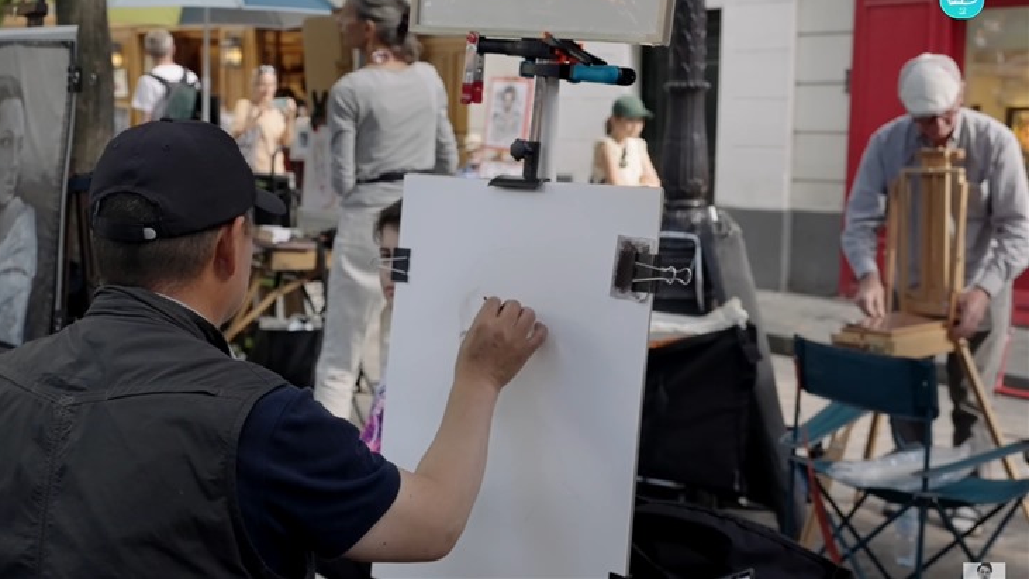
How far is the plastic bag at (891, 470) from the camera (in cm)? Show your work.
Edge pixels: (831, 477), (972, 454)
Physical size ≈ 37.1 cm
Apparent size = √((972 − 831)² + (477 − 454)²) = 143 px
Focal length ≈ 1410 px
Depth = focal length × physical size / apparent size = 1410 × 37.1 / 143 = 365.8 cm
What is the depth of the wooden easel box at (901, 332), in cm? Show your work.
Edge pixels: (839, 328), (955, 348)
Physical size ≈ 31.6 cm
Apparent size = √((955 − 839)² + (348 − 328)²) = 118 px
Depth = focal length × physical size / apparent size = 1410 × 31.6 / 118 = 377.6 cm
